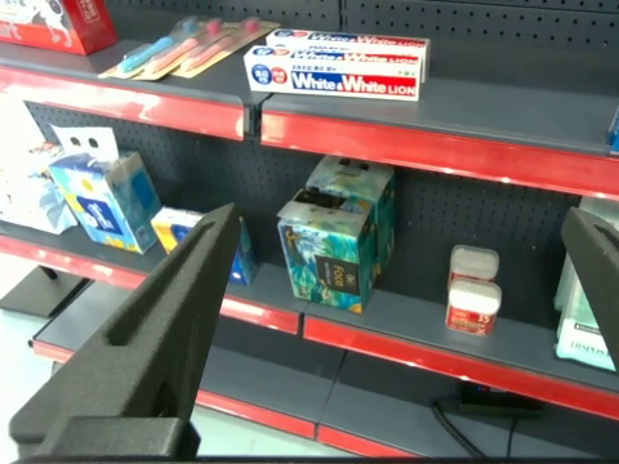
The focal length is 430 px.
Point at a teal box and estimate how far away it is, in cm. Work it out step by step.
Position in the image: (325, 224)
Edges: (284, 251), (374, 251)
Size in the image = 374 - 284 = 90 px
Real size ≈ 14.4 cm
Depth = focal length * real size / size in the image = 430 * 14.4 / 90 = 68.8 cm
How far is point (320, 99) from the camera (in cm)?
49.2
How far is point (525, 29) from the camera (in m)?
0.60
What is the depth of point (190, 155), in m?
0.93
